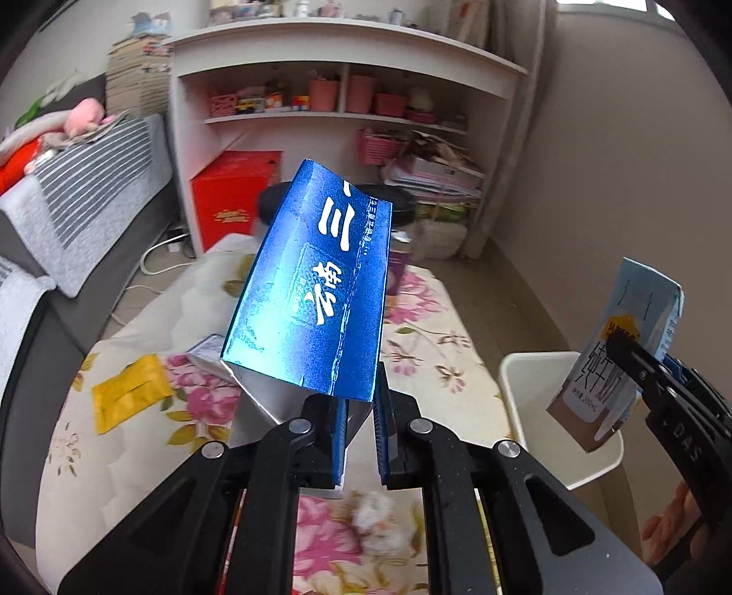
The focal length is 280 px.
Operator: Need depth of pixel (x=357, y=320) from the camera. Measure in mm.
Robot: That's 105 mm.
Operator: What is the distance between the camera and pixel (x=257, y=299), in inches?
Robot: The depth is 3.4 in.
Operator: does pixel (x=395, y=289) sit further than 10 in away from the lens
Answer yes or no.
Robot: Yes
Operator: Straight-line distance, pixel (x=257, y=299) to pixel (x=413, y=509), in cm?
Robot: Best guess: 26.3 cm.
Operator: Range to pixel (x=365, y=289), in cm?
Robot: 11.2 cm from the camera.
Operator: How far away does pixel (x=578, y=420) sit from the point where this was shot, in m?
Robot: Its depth is about 0.139 m.
